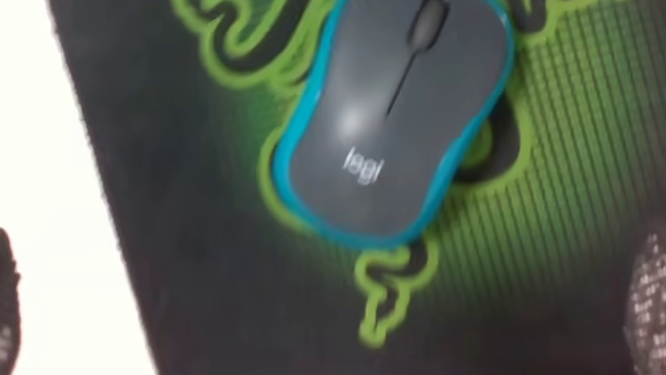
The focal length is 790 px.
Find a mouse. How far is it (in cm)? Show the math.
Location: (412, 70)
Edge pixels: (313, 62), (469, 145)
Size in pixels = sqrt((469 - 313)**2 + (145 - 62)**2) = 177 px
Physical size ~ 5.5 cm
Distance = focal length * physical size / size in pixels = 790 * 5.5 / 177 = 24.5 cm
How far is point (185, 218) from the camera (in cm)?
28.3
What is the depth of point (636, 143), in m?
0.257
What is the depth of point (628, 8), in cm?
25.2
